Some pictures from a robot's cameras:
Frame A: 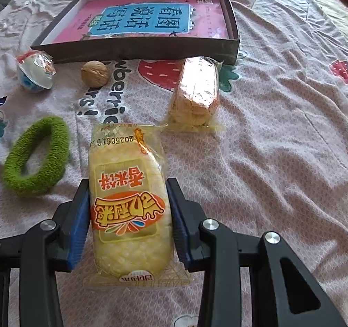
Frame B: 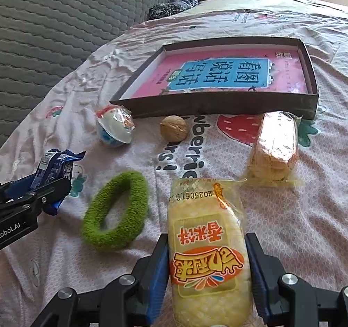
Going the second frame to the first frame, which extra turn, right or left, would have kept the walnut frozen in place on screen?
left
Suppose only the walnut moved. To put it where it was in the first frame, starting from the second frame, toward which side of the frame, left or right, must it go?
left
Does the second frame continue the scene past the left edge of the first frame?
yes
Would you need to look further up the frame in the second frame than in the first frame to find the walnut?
no
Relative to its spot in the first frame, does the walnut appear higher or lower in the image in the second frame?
lower
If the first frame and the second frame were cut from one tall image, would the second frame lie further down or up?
up
